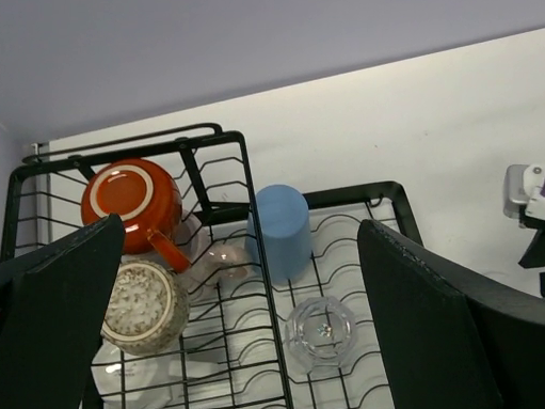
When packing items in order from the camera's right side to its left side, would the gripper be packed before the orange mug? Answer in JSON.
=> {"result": "yes"}
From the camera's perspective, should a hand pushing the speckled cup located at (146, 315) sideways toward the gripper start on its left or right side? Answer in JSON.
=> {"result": "left"}
